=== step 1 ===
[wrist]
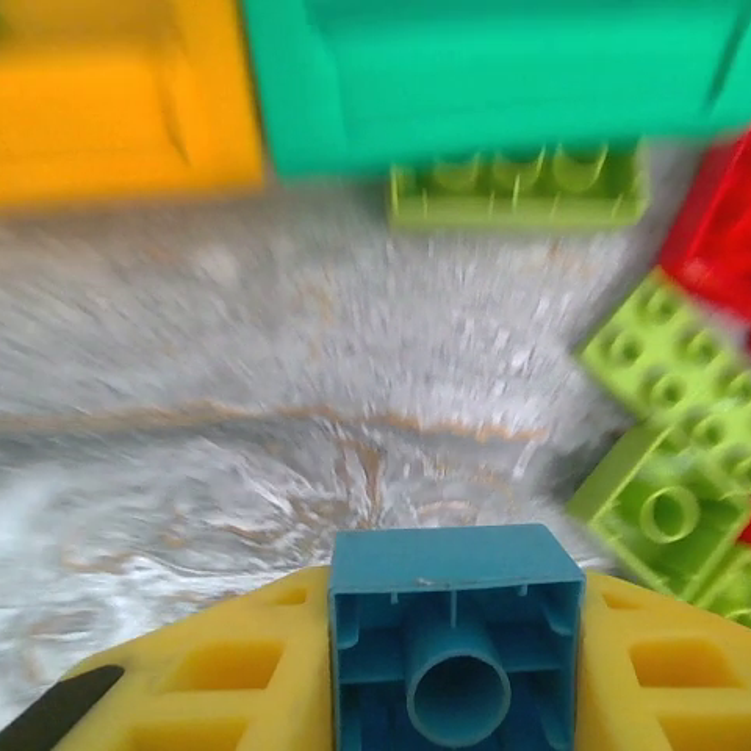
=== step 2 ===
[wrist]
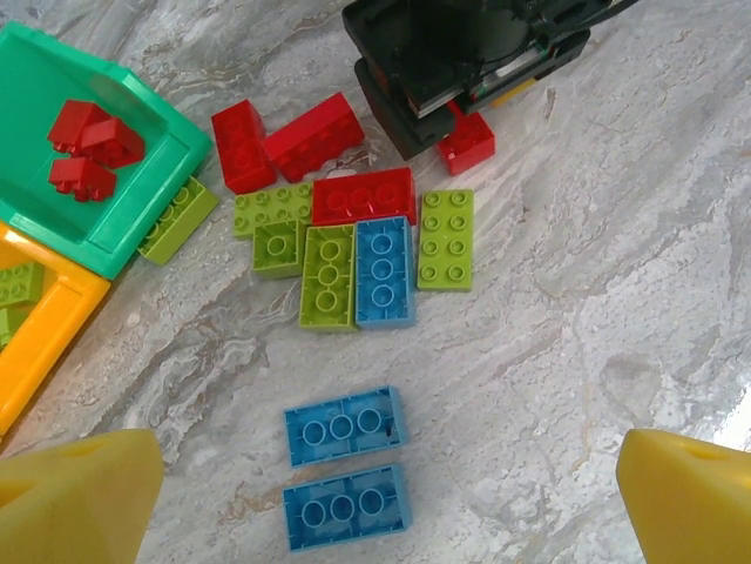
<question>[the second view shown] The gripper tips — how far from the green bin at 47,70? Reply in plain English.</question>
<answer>About 42.6cm.</answer>
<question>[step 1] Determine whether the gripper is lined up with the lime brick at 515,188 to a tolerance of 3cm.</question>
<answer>No.</answer>
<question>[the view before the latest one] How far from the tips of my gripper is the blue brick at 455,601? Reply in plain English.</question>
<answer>1.9cm from the fingertips.</answer>
